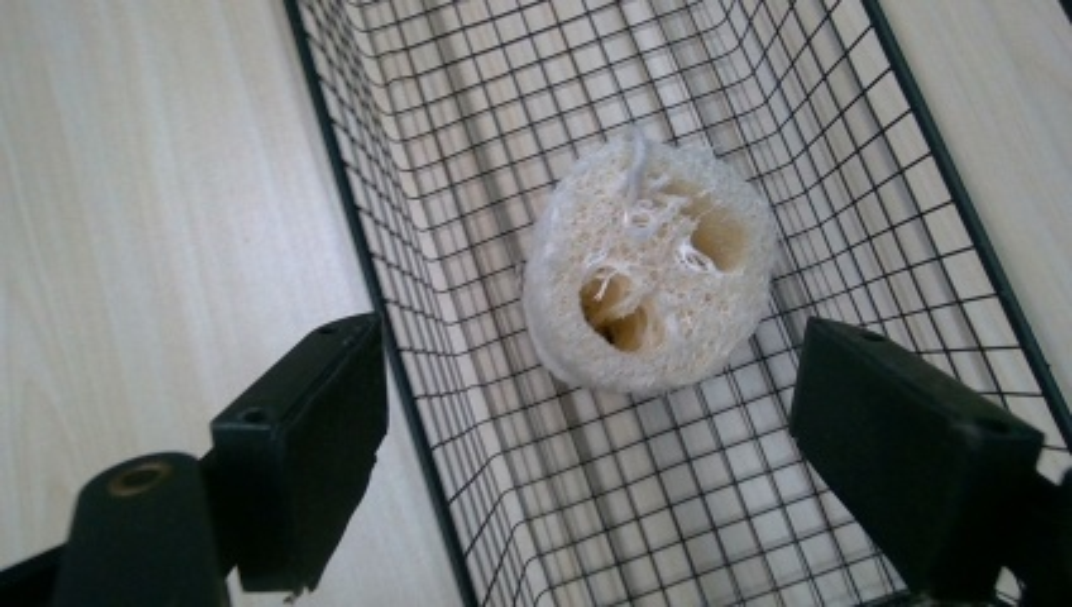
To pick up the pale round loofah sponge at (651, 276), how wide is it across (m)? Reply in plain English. The pale round loofah sponge at (651, 276) has a width of 0.060 metres.
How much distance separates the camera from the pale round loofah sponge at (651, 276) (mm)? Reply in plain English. In camera coordinates, the pale round loofah sponge at (651, 276) has a depth of 132 millimetres.
